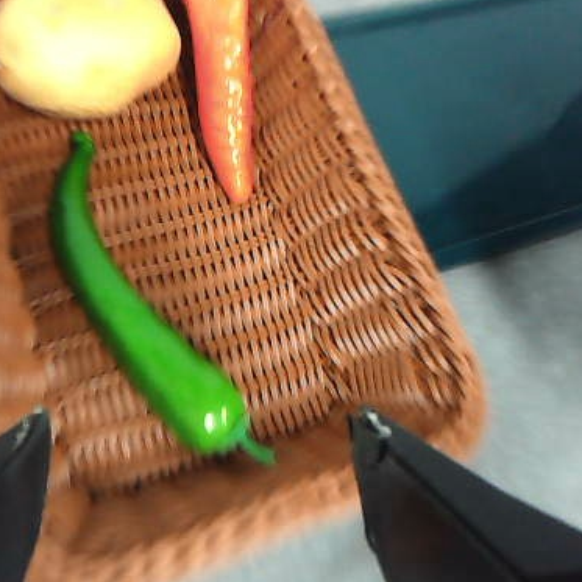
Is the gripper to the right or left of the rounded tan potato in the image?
right
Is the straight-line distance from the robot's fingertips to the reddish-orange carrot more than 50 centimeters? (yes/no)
no
